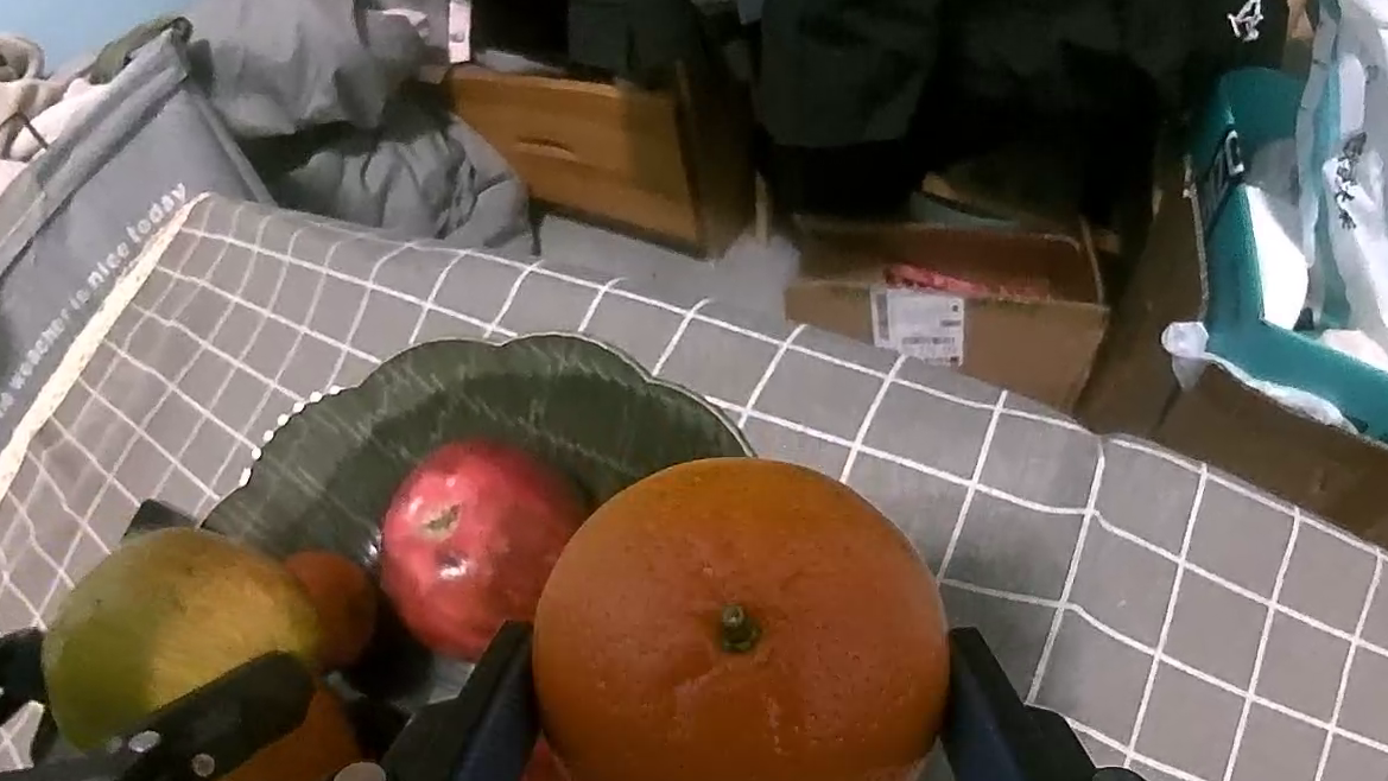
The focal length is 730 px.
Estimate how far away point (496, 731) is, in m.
0.086
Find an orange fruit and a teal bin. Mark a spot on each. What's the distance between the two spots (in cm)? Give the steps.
Orange fruit: at (740, 637), depth ≈ 8.8 cm
Teal bin: at (1254, 107), depth ≈ 36.2 cm
Difference across the image ≈ 43.2 cm
Depth difference = 36.2 − 8.8 = 27.4 cm
Straight-line distance = √(difference across the image² + depth difference²) = √(43.2² + 27.4²) = 51.2 cm
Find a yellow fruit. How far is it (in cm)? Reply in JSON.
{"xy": [185, 605], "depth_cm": 12.6}
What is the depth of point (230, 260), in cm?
35.9
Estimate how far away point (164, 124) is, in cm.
35.7
